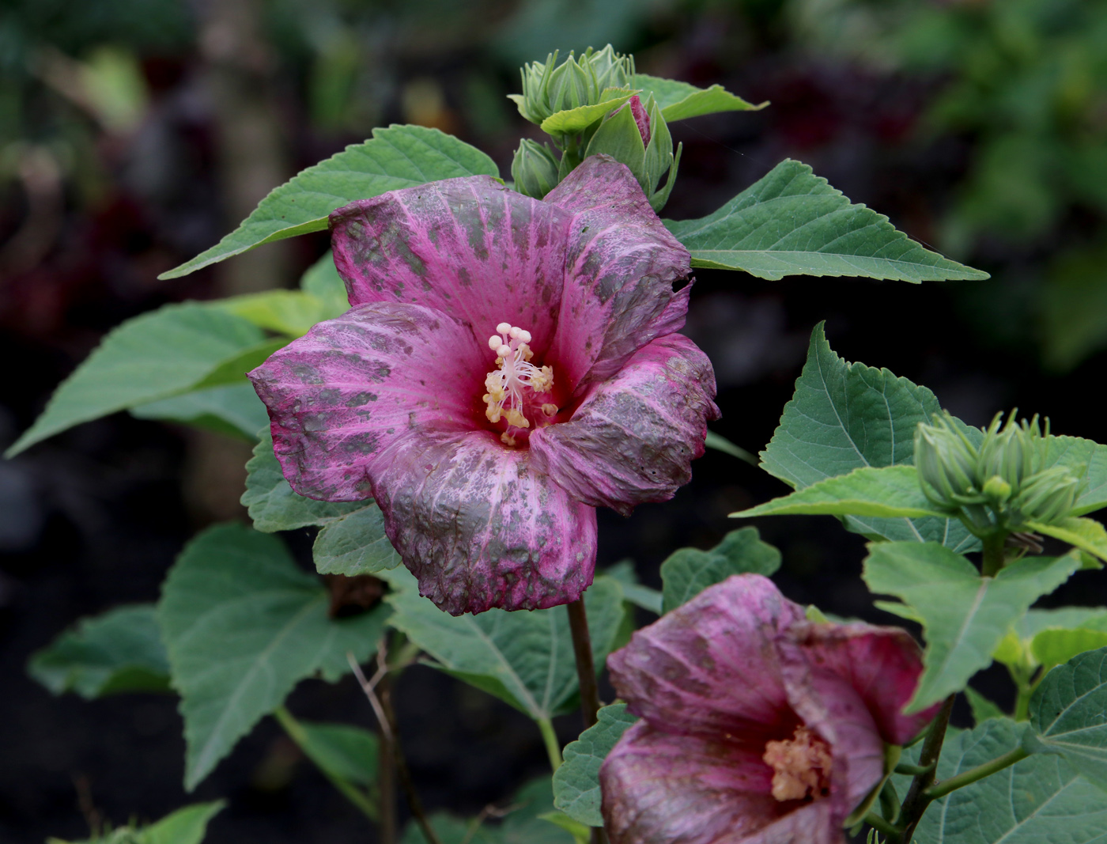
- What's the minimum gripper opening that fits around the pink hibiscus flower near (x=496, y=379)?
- roughly 14.4 centimeters
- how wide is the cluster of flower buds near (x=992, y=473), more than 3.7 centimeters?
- yes
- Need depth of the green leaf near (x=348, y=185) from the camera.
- roughly 60.1 centimeters
